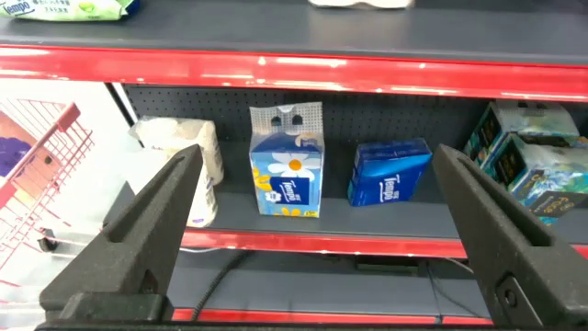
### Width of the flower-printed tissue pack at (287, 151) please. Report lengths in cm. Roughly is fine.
13 cm.

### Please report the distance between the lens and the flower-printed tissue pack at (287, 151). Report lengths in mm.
545 mm.

